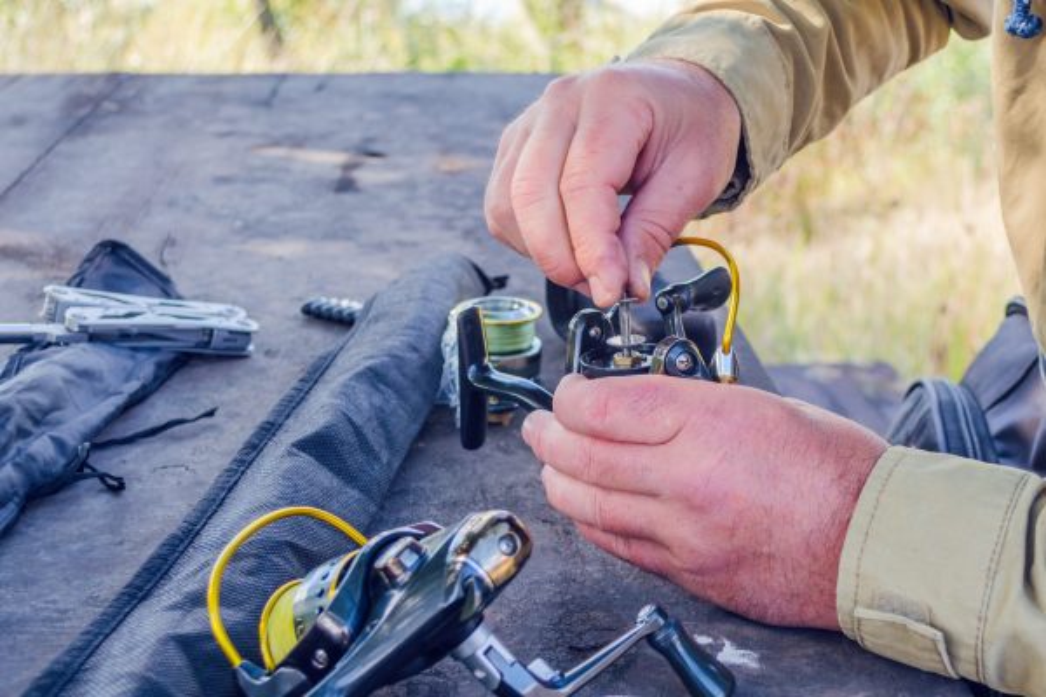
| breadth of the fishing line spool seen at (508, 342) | 4.2 cm. |
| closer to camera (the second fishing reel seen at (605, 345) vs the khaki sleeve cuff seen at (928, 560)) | The khaki sleeve cuff. |
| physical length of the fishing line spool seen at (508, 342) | 5.9 cm. |
